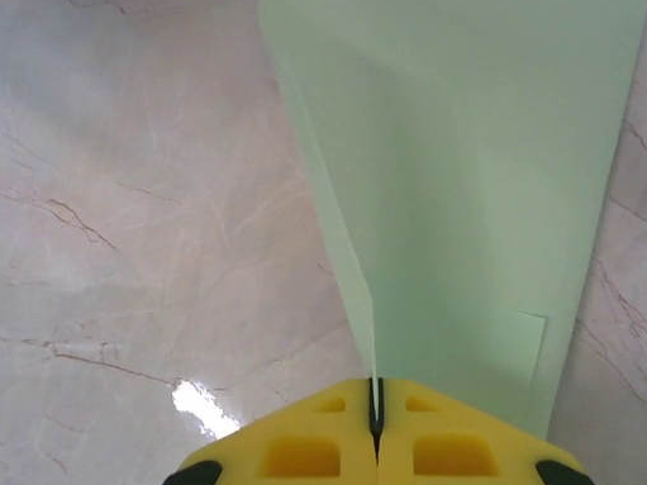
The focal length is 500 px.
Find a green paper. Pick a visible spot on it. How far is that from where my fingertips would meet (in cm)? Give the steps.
Where the fingertips would meet: at (378, 407), depth ≈ 9.3 cm
Green paper: at (453, 52), depth ≈ 12.2 cm
Forward = object depth − fingertip depth = 12.2 − 9.3 = 2.9 cm
Right of the fingertips ≈ 1.9 cm
Down from the fingertips ≈ -7.6 cm
Distance = √(forward² + right² + down²) = √(2.9² + 1.9² + (-7.6)²) = 8.4 cm
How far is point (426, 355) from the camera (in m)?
0.104
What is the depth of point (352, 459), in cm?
6.3
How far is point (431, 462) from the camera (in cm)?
7.1
